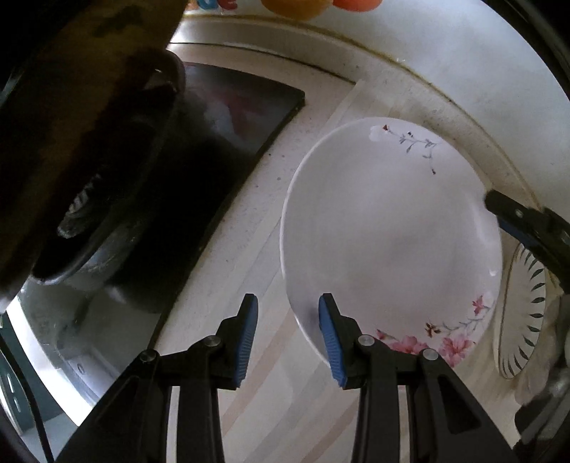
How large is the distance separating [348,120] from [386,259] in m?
0.13

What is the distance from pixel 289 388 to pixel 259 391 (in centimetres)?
2.4

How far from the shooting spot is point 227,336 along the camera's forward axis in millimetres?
78

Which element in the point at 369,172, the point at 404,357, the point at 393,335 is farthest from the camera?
the point at 369,172

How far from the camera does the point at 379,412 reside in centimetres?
4.2

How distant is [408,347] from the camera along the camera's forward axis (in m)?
0.14

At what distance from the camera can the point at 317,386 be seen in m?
0.14

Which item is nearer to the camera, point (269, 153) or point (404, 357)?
point (404, 357)

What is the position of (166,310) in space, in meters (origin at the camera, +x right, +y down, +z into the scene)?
(-0.094, 0.053, 0.143)

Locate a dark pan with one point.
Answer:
(82, 118)

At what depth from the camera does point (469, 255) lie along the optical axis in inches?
5.74

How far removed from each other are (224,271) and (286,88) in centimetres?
18.1

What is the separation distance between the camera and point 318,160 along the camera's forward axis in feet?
0.48

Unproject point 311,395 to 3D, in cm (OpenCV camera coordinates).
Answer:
(1.9, 12.2, 14.0)

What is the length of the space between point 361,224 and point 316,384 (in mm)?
130

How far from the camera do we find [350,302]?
0.487ft

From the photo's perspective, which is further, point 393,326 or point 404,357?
point 393,326

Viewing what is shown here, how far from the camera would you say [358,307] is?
0.486 ft
